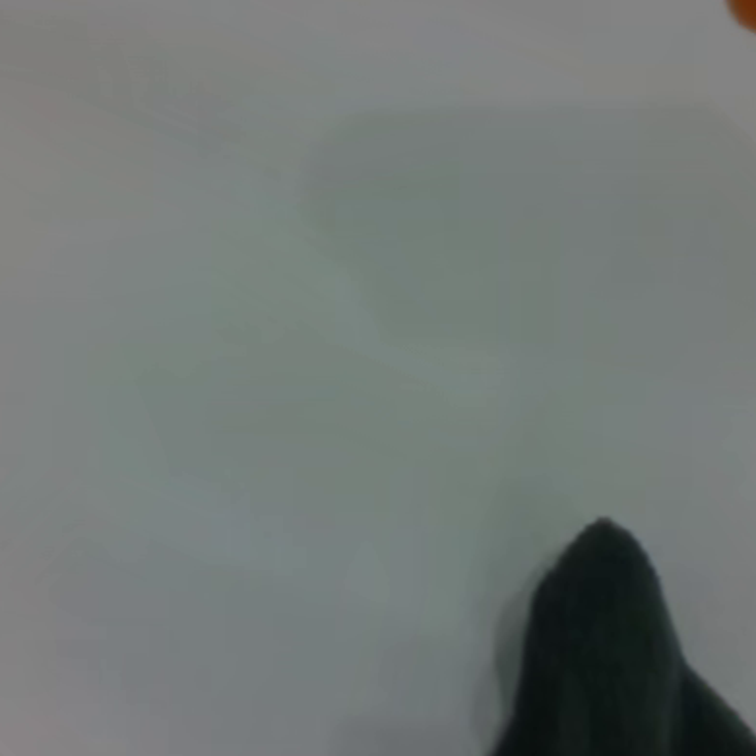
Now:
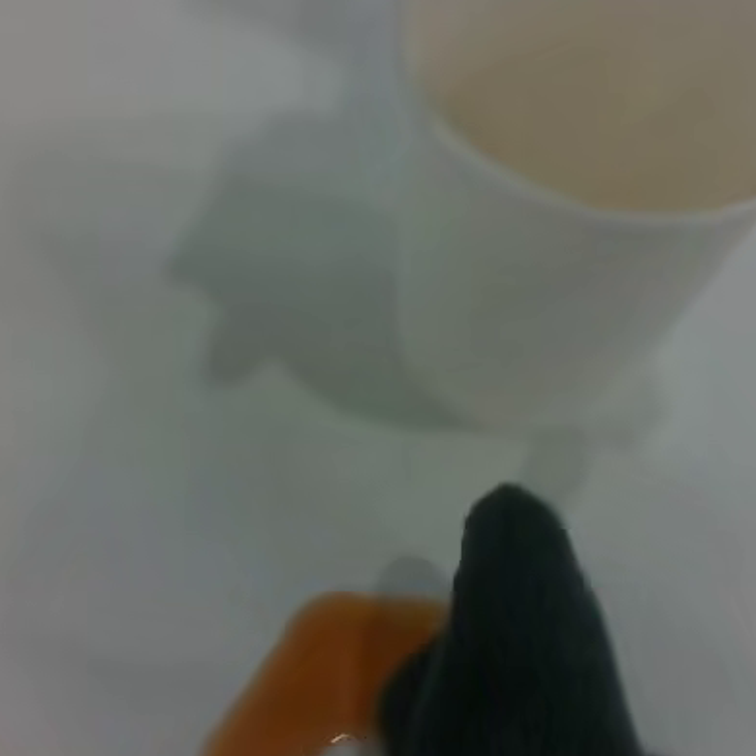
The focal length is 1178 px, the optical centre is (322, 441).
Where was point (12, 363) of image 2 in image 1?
out of view
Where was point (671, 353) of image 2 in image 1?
out of view
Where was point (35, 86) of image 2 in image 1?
out of view
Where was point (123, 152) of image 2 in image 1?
out of view
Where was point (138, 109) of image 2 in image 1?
out of view
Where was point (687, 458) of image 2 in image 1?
out of view
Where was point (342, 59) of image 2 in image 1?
out of view
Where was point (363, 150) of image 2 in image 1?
out of view
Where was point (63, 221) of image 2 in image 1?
out of view
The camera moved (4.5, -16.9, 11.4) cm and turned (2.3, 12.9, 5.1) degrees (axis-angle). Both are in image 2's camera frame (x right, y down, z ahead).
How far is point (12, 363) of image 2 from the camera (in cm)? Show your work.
Same point in image 1: out of view, so can't triangulate
Estimated depth ≈ 24.3 cm
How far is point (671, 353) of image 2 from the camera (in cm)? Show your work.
Same point in image 1: out of view, so can't triangulate
Estimated depth ≈ 25.8 cm
